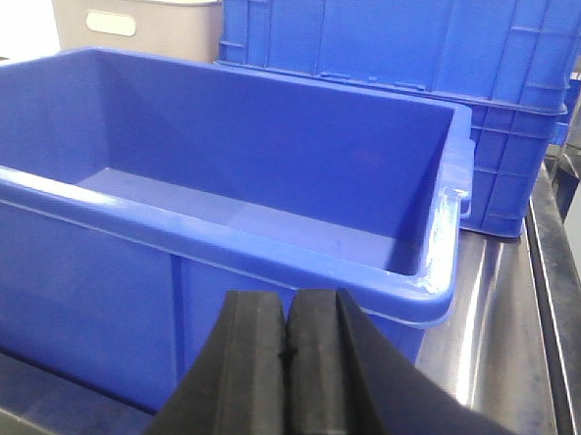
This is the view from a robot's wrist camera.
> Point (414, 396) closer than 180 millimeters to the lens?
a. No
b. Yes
b
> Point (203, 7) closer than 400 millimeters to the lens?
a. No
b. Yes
a
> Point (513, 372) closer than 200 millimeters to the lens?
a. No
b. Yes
a
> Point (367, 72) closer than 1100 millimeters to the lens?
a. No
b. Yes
b
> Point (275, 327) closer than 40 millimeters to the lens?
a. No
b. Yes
a
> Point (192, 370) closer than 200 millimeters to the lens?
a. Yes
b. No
a
